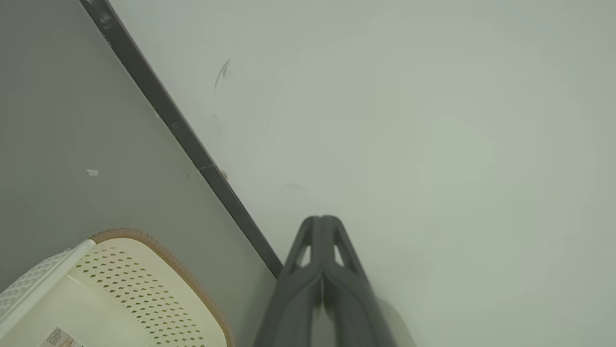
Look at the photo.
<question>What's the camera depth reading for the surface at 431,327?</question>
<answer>915 millimetres.</answer>
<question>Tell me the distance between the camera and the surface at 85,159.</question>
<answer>505 millimetres.</answer>
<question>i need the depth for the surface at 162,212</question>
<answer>616 millimetres.</answer>
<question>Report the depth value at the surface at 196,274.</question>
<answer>655 millimetres.</answer>
